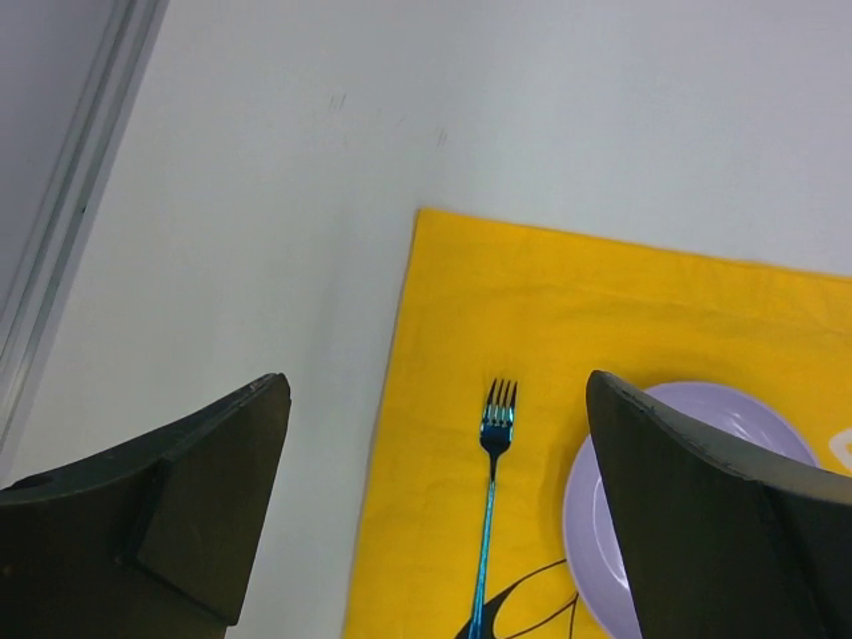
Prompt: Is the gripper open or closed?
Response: The gripper is open, with a wide gap between its two dark fingers.

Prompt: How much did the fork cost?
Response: I can't tell the fork's price from the photo.

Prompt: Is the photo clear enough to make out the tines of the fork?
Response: Yes, the image is clear enough to see the separate tines.

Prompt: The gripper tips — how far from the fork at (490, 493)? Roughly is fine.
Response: Approx. 10 inches.

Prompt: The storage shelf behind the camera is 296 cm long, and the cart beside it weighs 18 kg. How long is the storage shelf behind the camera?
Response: 296 cm

